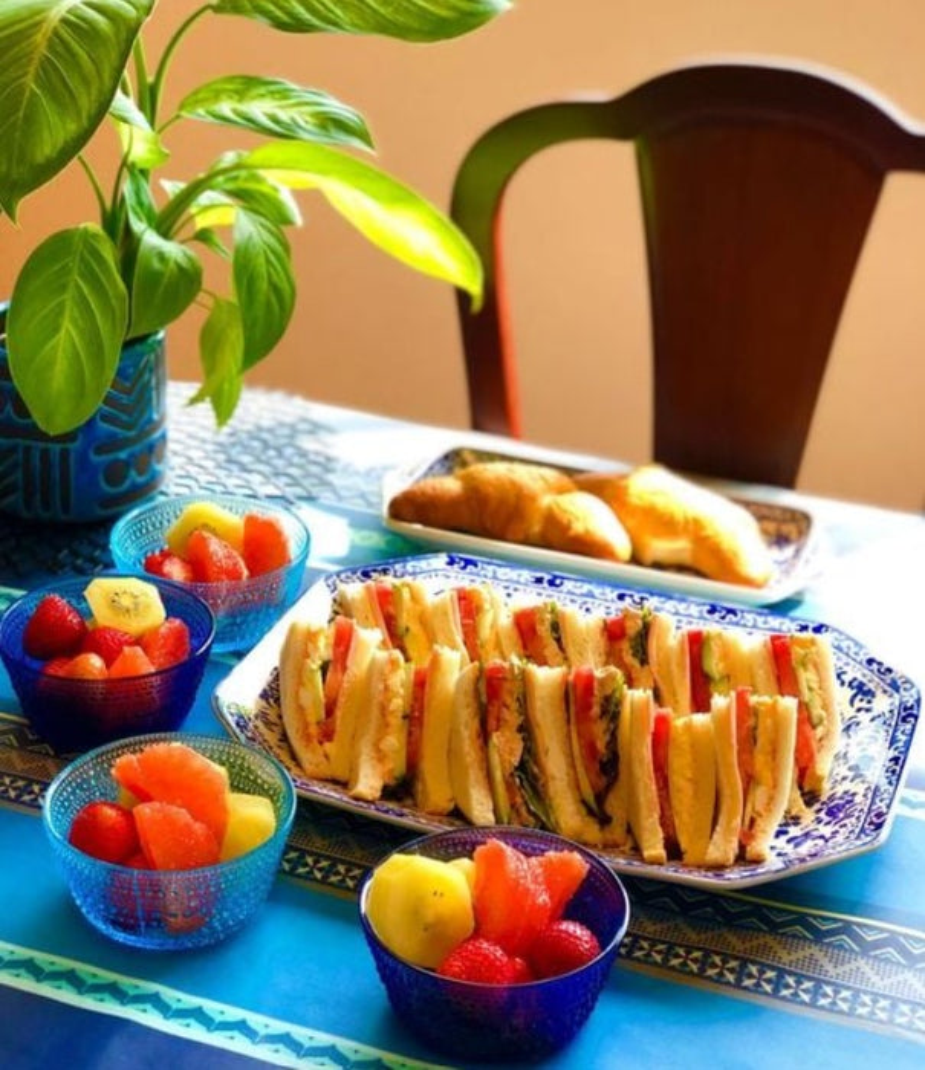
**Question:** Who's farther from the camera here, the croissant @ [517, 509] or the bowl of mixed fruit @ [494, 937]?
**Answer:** The croissant.

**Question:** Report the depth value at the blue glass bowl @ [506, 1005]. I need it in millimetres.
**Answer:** 959mm.

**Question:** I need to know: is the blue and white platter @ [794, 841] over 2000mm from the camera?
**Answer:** No.

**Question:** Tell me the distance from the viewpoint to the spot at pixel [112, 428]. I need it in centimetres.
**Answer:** 134.4cm.

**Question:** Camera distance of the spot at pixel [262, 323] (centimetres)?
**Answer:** 131.1cm.

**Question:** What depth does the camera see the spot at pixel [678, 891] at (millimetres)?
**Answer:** 1079mm.

